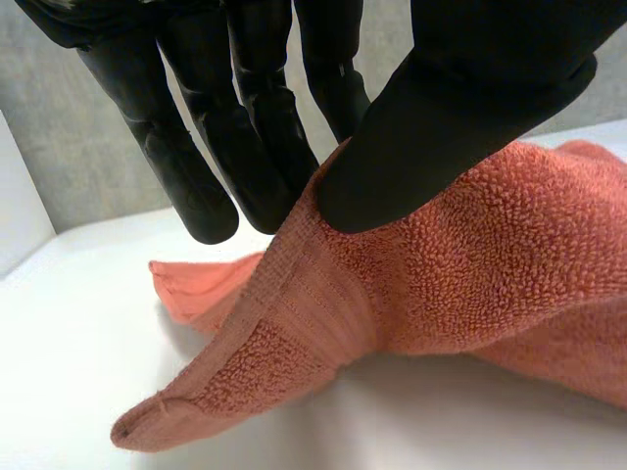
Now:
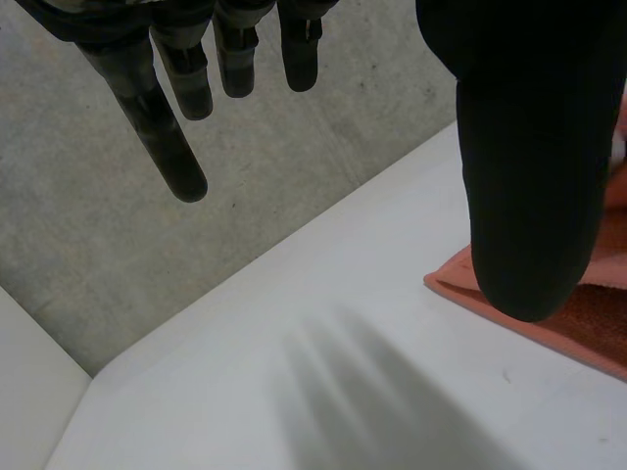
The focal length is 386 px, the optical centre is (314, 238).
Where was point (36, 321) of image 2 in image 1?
[24, 160]
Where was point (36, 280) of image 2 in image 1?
[38, 122]
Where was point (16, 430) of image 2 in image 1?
out of view
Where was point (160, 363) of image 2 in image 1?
[125, 245]
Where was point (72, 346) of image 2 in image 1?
[49, 198]
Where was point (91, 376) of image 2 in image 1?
[56, 232]
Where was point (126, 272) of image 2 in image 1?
[125, 152]
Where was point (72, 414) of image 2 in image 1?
[28, 257]
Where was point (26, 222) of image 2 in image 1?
[49, 63]
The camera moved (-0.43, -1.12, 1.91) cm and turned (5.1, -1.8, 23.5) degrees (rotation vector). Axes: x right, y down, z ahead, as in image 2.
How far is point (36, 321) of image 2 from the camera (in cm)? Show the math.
Same point in image 1: (24, 160)
Lens distortion: small
Corrected for the turn = (24, 160) rotated by (-5.1, 1.8, -23.5) degrees = (42, 312)
Shift in y = 312 - 321 = -9 px, too small to triangulate
Depth ~ 61.2 cm
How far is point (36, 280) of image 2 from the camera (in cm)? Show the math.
Same point in image 1: (38, 122)
Lens distortion: small
Corrected for the turn = (38, 122) rotated by (-5.1, 1.8, -23.5) degrees = (43, 272)
Shift in y = 272 - 280 = -8 px, too small to triangulate
Depth ~ 60.4 cm
